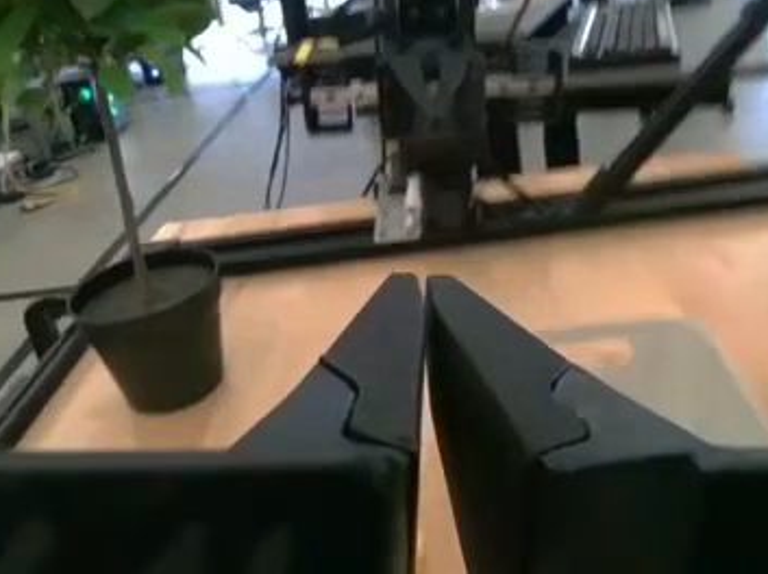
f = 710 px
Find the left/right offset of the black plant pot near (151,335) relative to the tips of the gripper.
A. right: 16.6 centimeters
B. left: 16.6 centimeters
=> B
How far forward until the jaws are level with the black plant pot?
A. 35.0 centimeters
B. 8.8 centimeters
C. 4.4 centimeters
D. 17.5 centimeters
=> A
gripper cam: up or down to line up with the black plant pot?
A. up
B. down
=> B
